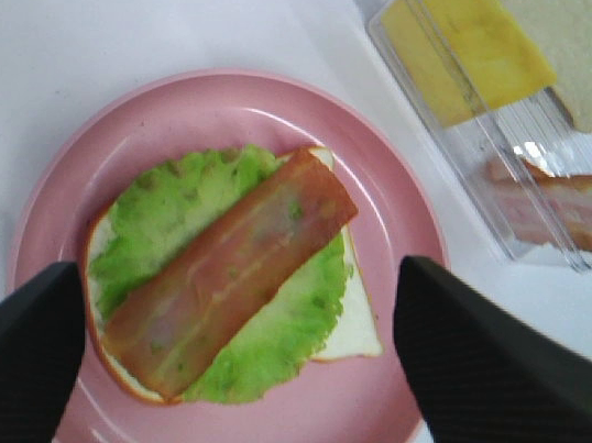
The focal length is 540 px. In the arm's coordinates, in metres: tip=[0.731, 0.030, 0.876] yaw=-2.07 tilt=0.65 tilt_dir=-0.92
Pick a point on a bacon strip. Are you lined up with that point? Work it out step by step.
Bacon strip: pixel (167, 332)
Going straight down, the gripper lands at: (148, 286)
Offset right in the image ≈ 0.009 m
Offset up in the image ≈ -0.018 m
Image right, in the arm's axes = (cos(yaw), sin(yaw)) = (cos(-2.07), sin(-2.07)) = (-0.479, -0.878)
Image up, in the arm's axes = (-sin(yaw), cos(yaw)) = (0.878, -0.479)
Move = offset right · image right + offset up · image up = 0.009 · (-0.479, -0.878) + (-0.018) · (0.878, -0.479) = (-0.020, 0.001) m
Goal = tip + move = (0.731, 0.030) + (-0.020, 0.001) = (0.711, 0.031) m
Length of the move = √((-0.020)² + 0.001²) = 0.02002 m
Lined up (within 0.02 m)? 0.02002 ≥ 0.02, so no
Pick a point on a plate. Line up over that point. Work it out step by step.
Plate: pixel (351, 399)
Going straight down, the gripper lands at: (148, 286)
Offset right in the image ≈ 0.107 m
Offset up in the image ≈ -0.054 m
Image right, in the arm's axes = (cos(yaw), sin(yaw)) = (cos(-2.07), sin(-2.07)) = (-0.479, -0.878)
Image up, in the arm's axes = (-sin(yaw), cos(yaw)) = (0.878, -0.479)
Move = offset right · image right + offset up · image up = 0.107 · (-0.479, -0.878) + (-0.054) · (0.878, -0.479) = (-0.099, -0.068) m
Goal = tip + move = (0.731, 0.030) + (-0.099, -0.068) = (0.632, -0.038) m
Length of the move = √((-0.099)² + (-0.068)²) = 0.120 m
Lined up before the move (within 0.02 m)? 0.120 ≥ 0.02, so no
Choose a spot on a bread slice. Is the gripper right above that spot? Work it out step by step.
Bread slice: pixel (551, 8)
Going straight down, the gripper lands at: (148, 286)
Offset right in the image ≈ 0.242 m
Offset up in the image ≈ 0.170 m
Image right, in the arm's axes = (cos(yaw), sin(yaw)) = (cos(-2.07), sin(-2.07)) = (-0.479, -0.878)
Image up, in the arm's axes = (-sin(yaw), cos(yaw)) = (0.878, -0.479)
Move = offset right · image right + offset up · image up = 0.242 · (-0.479, -0.878) + 0.170 · (0.878, -0.479) = (0.033, -0.294) m
Goal = tip + move = (0.731, 0.030) + (0.033, -0.294) = (0.764, -0.264) m
Length of the move = √(0.033² + (-0.294)²) = 0.296 m
Lined up (within 0.02 m)? 0.296 ≥ 0.02, so no
